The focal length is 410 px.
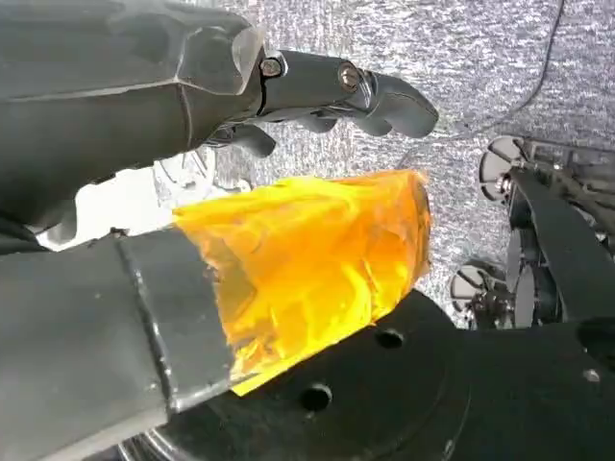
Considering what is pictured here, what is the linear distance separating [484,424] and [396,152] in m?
0.614

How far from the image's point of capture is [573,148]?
20.54 inches

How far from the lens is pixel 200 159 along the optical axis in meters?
1.084

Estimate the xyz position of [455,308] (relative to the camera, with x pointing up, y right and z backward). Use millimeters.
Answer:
(-141, 265, -727)

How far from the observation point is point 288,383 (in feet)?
0.386

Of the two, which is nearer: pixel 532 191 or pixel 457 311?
pixel 532 191

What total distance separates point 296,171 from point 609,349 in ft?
2.430

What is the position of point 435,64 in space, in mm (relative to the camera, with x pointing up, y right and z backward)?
(259, 200, -632)

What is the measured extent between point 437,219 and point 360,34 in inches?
13.72

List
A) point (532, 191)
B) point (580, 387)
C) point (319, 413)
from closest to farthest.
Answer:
point (319, 413) → point (580, 387) → point (532, 191)

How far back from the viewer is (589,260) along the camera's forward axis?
0.293m

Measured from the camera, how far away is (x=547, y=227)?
1.122ft

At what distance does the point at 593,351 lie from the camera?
20.8 centimetres

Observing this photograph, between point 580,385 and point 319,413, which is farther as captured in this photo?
point 580,385

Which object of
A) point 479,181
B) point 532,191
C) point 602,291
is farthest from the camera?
point 479,181

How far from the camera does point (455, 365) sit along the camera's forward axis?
132mm

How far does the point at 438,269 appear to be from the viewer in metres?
0.735

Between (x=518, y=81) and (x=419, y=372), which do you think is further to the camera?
(x=518, y=81)

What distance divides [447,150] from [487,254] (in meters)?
0.183

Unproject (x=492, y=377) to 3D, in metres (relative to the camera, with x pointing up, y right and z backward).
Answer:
(-0.066, 0.083, -0.180)

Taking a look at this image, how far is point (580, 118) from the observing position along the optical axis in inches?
20.27

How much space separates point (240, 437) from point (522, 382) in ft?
0.444

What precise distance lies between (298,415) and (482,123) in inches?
23.65
